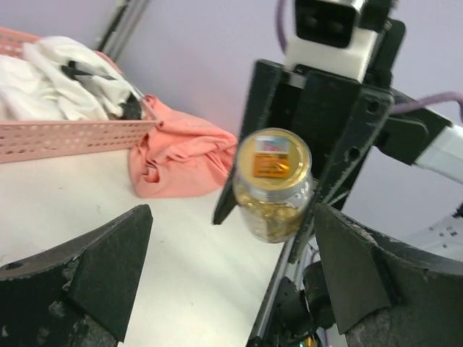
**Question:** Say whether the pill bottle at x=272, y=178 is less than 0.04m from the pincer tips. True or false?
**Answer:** True.

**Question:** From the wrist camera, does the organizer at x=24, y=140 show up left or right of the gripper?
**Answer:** Left.

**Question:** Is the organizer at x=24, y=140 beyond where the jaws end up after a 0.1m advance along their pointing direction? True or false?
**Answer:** True.

